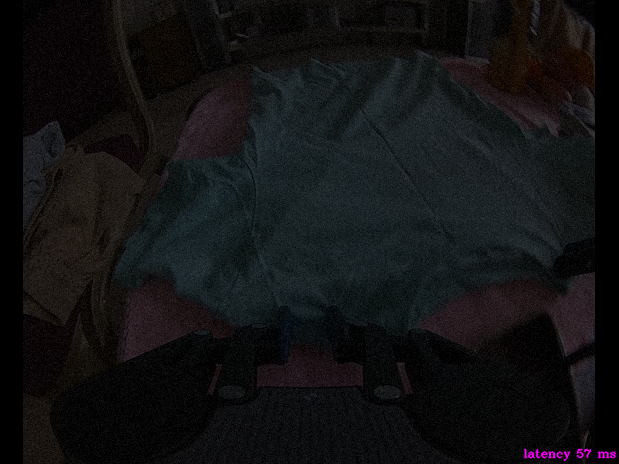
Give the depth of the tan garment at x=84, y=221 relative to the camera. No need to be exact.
About 179 millimetres.

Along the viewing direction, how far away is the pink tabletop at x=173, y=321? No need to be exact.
About 170 millimetres.

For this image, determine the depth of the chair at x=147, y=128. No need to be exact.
About 318 millimetres.

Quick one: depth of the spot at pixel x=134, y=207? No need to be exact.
About 217 millimetres.

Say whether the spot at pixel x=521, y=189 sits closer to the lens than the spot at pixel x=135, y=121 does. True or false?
True.

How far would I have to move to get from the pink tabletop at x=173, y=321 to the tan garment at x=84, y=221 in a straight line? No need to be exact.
About 136 millimetres.

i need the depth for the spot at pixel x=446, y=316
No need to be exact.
About 150 millimetres.

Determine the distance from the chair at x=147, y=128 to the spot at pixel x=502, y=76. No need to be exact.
About 624 millimetres.

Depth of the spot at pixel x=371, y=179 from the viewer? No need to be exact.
About 214 millimetres.

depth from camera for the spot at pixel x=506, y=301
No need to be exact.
About 147 millimetres.

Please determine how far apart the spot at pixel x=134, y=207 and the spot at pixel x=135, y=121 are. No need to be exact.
About 207 millimetres.

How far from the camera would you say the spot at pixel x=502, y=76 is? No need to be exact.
About 315 millimetres.

